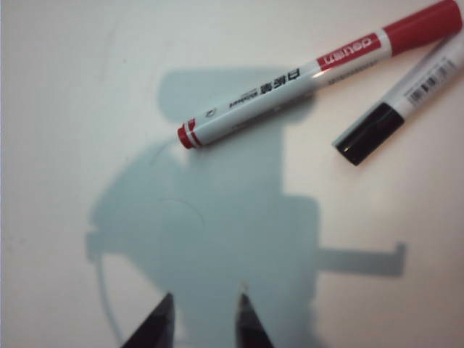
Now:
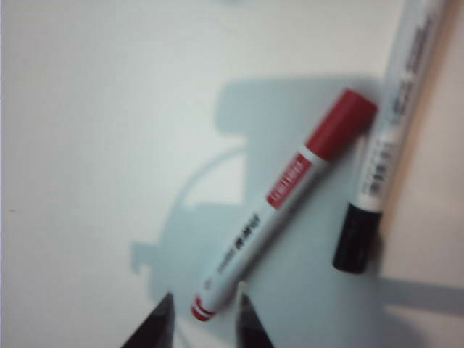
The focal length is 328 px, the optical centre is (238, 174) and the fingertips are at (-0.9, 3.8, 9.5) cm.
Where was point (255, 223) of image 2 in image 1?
[294, 76]
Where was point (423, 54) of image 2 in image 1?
out of view
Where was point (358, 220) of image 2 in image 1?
[386, 117]
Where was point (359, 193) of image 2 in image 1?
[400, 95]
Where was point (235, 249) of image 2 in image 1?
[259, 93]
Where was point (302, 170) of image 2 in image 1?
[369, 47]
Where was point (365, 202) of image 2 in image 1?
[400, 104]
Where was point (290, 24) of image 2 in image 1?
out of view
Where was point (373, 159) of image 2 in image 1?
[431, 71]
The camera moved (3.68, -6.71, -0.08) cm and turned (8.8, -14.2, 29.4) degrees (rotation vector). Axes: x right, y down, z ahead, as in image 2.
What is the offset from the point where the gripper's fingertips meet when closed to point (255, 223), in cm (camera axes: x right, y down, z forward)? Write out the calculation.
In image 1: (294, 76)
Lens distortion: small
Corrected for the turn = (294, 76) rotated by (-8.8, 14.2, -29.4) degrees = (330, 88)
Shift in y = 88 - 223 = -135 px
Pixels from centre = 88 - 174 = -86 px
Depth = (focal length * move down - pixels from centre * move ahead) / shift = (328 * (-6.71) - (-86) * (-0.08)) / (-135) = (-2200.88 - 6.88) / (-135) = -2207.76 / (-135) = 16.4 cm
Right of the camera = (x - centre x) * depth / focal length = (255 - 238) * 16.4 / 328 = 0.8 cm
Down from the camera = (y - centre y) * depth / focal length = (223 - 174) * 16.4 / 328 = 2.4 cm
From the fingertips = (right, down, depth) - fingertips = (0.8, 2.4, 16.4) - (-0.9, 3.8, 9.5) = (1.7, -1.4, 6.9) cm
Between the fingers? no
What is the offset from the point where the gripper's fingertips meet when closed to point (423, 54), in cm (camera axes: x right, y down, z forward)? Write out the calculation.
In image 1: out of view, so can't triangulate
Estimated depth ≈ 12.8 cm
Right of the camera = (x - centre x) * depth / focal length = (423 - 238) * 12.8 / 328 = 7.2 cm
Down from the camera = (y - centre y) * depth / focal length = (54 - 174) * 12.8 / 328 = -4.7 cm
From the fingertips = (right, down, depth) - fingertips = (7.2, -4.7, 12.8) - (-0.9, 3.8, 9.5) = (8.1, -8.5, 3.3) cm
Between the fingers? no
